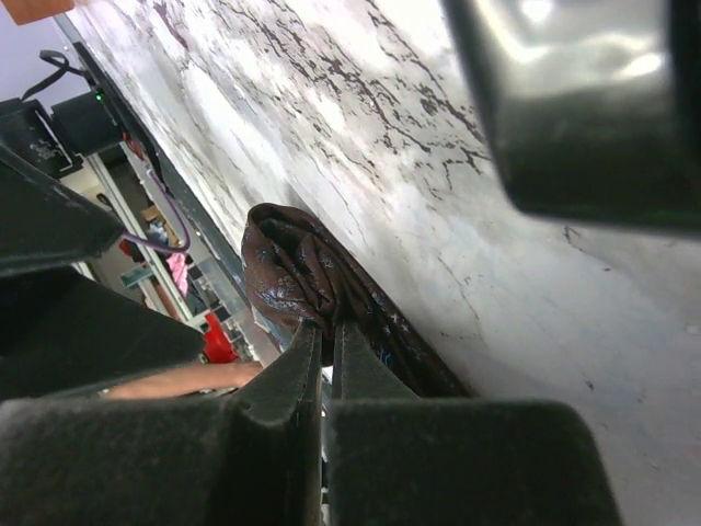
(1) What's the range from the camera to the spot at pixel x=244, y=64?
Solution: 126 millimeters
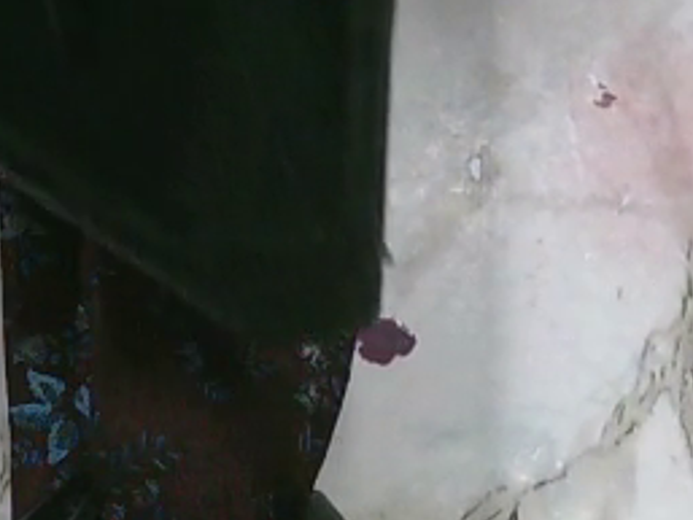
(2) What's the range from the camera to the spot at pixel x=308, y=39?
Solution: 80 millimeters
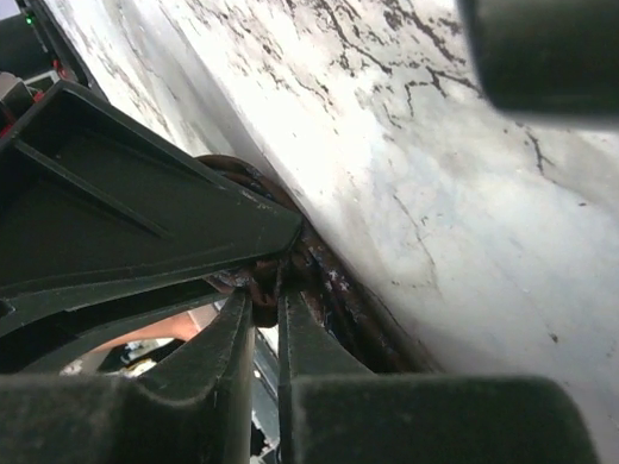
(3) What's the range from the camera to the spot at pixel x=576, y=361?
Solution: 75 millimeters
